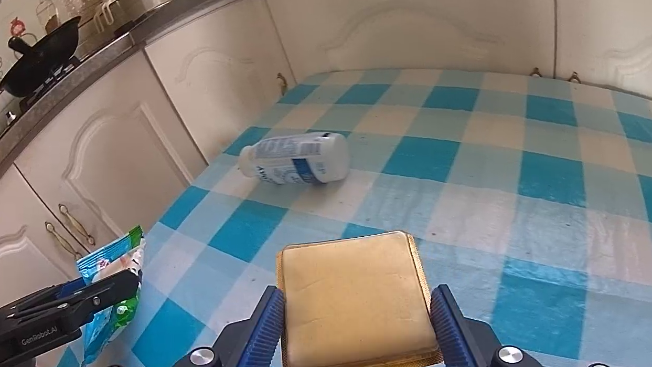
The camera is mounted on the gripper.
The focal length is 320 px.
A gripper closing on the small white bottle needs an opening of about 3.8 cm.
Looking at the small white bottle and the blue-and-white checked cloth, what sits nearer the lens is the blue-and-white checked cloth.
